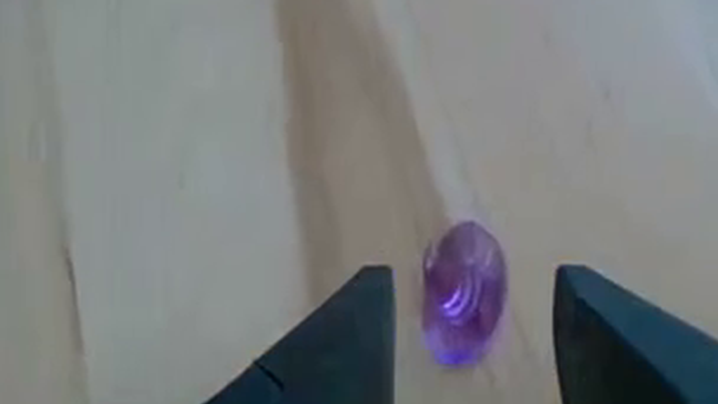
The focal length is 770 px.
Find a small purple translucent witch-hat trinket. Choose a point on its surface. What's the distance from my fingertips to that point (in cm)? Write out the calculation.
Where the fingertips would meet: pixel (484, 298), depth ≈ 10.9 cm
Small purple translucent witch-hat trinket: pixel (464, 291), depth ≈ 13.6 cm
Ahead = object depth - fingertip depth = 13.6 - 10.9 = 2.7 cm
Right of the fingertips ≈ -0.1 cm
Down from the fingertips ≈ 0.3 cm
Straight-line distance = √(ahead² + right² + down²) = √(2.7² + (-0.1)² + 0.3²) = 2.7 cm
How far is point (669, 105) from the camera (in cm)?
13.4
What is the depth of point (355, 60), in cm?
15.9
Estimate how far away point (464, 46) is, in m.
0.15
